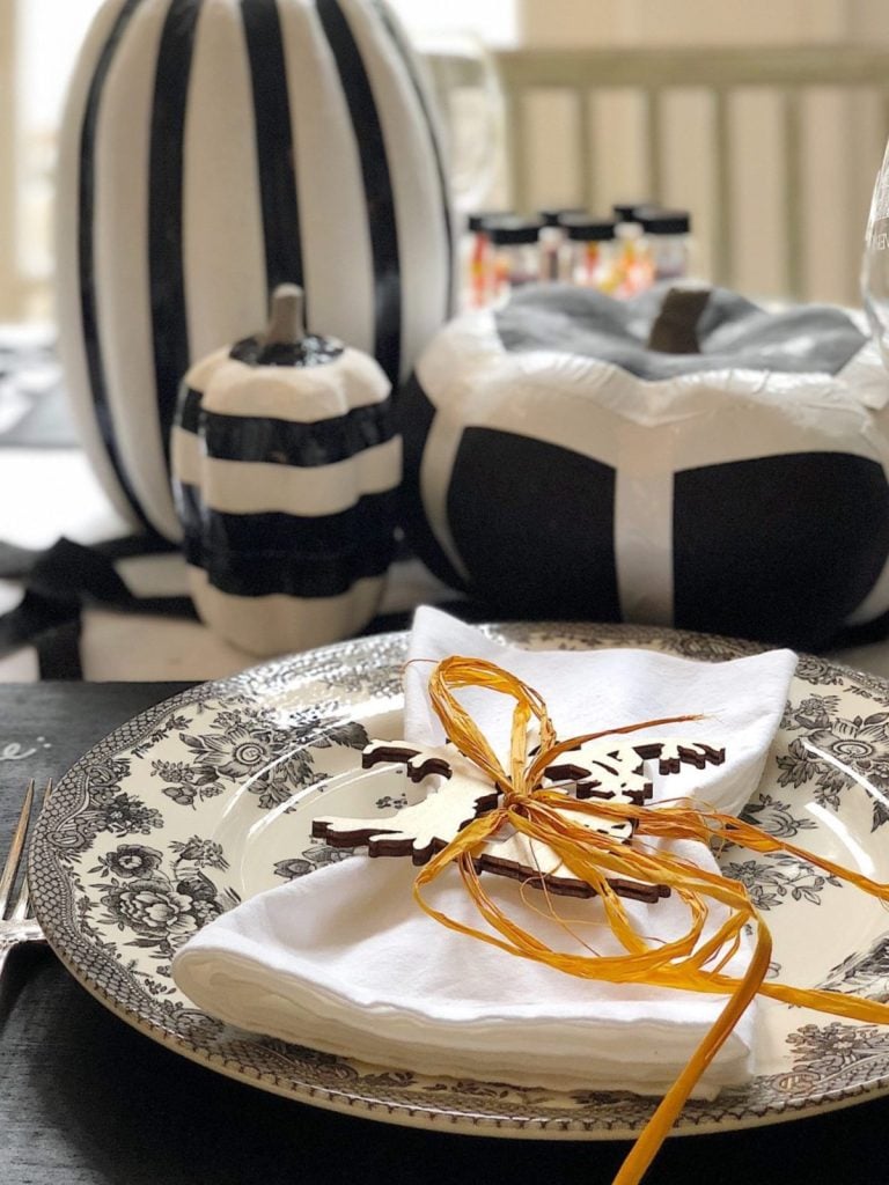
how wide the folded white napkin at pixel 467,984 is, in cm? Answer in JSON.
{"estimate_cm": 17.4}

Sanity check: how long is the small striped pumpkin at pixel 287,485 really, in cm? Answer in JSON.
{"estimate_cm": 14.3}

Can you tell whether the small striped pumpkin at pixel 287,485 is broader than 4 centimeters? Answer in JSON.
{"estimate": true}

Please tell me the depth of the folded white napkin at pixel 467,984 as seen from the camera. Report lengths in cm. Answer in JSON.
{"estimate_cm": 65.1}

